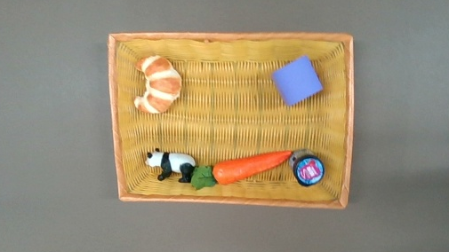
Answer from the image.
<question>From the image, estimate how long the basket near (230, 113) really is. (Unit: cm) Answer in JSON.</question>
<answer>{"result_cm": 39.7}</answer>
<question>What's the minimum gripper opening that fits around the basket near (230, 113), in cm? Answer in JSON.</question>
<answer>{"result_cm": 27.8}</answer>
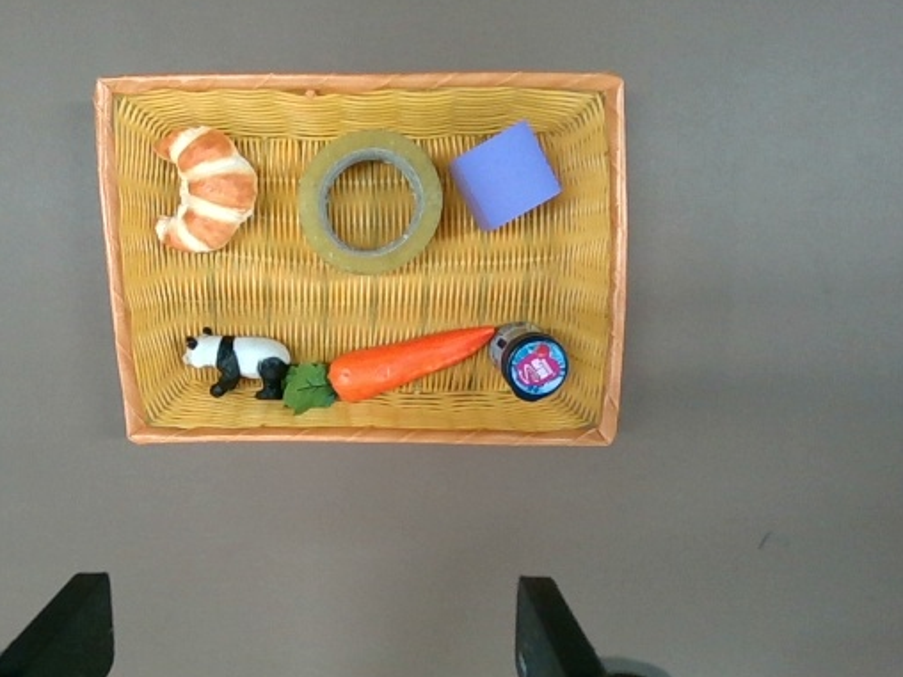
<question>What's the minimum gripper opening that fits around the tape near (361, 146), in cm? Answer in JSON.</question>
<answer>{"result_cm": 11.0}</answer>
